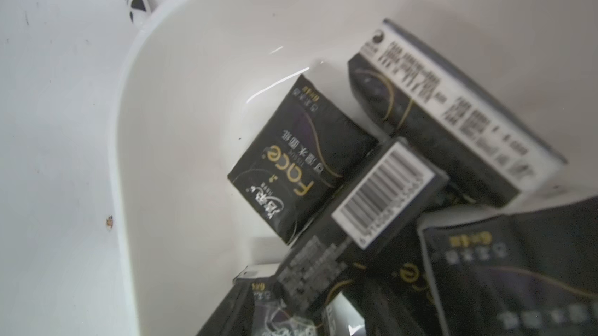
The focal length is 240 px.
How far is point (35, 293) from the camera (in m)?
0.218
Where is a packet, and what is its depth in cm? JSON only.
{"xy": [293, 166], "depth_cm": 10.7}
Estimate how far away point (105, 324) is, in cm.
18.6
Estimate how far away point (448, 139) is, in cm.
7.7
